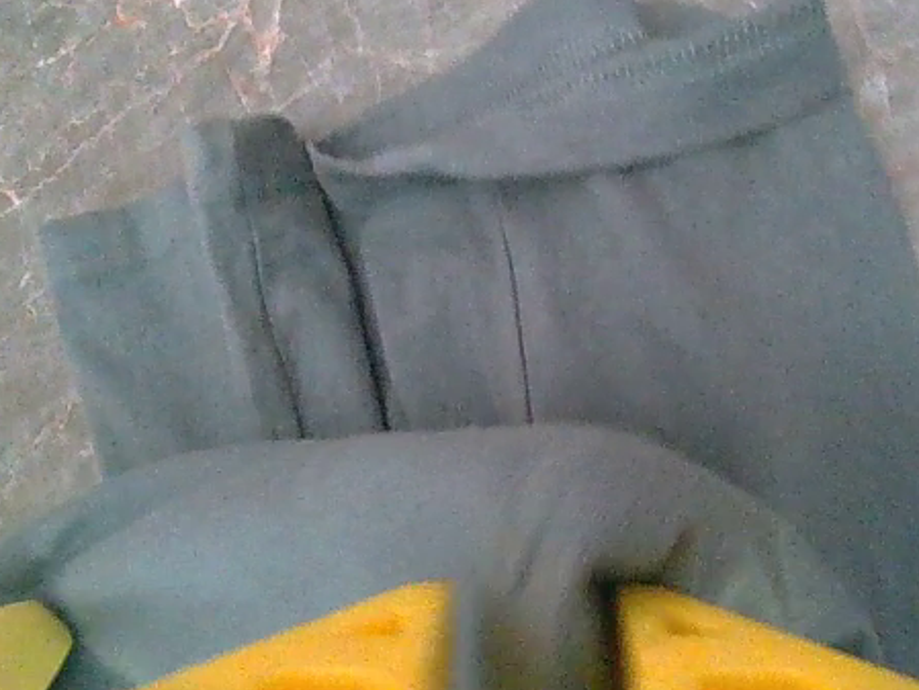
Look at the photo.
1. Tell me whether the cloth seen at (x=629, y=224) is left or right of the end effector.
right
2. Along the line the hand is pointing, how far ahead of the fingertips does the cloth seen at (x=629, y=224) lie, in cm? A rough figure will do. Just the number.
12
